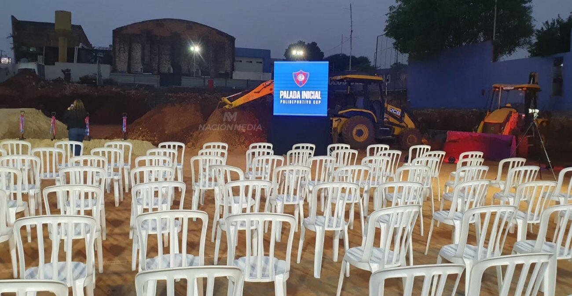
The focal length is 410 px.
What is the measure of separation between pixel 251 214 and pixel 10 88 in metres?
18.9

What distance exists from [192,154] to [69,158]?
663 cm

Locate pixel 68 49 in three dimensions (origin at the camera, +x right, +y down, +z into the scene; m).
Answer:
(-13.45, -6.09, 25.22)

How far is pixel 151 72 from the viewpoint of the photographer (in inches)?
1017

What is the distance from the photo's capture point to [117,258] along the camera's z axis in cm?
367

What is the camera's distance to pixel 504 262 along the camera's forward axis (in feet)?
5.50

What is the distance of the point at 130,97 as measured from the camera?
62.8 ft

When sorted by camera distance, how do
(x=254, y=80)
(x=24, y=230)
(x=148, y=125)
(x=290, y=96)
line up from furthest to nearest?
(x=254, y=80) > (x=148, y=125) > (x=290, y=96) > (x=24, y=230)

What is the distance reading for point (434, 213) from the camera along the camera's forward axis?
12.8 ft

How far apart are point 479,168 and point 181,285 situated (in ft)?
10.7

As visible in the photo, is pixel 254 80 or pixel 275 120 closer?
pixel 275 120

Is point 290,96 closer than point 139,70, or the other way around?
point 290,96

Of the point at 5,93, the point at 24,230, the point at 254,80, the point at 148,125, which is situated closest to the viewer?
the point at 24,230

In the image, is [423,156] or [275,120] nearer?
[423,156]

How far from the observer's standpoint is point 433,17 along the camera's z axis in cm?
1819

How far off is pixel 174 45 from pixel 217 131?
1601 centimetres

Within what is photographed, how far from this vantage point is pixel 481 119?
50.2ft

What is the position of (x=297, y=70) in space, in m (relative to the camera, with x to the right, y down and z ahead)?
(0.29, -1.91, 10.02)

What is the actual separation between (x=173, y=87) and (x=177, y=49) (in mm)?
6770

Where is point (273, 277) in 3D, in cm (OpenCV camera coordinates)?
(-7, 78, 244)

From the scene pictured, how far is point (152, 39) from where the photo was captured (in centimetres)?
2570

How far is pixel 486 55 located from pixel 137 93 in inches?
597

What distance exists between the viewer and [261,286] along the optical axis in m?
3.18
